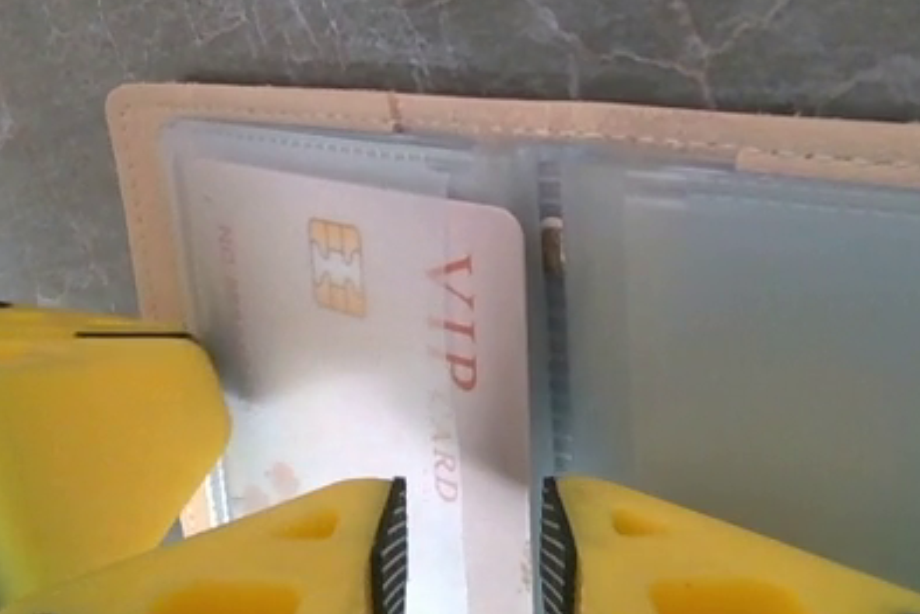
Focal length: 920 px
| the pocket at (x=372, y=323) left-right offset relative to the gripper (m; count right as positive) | -0.013 |
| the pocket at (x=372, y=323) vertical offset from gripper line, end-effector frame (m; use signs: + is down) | -0.003 |
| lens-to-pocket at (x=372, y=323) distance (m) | 0.119 |
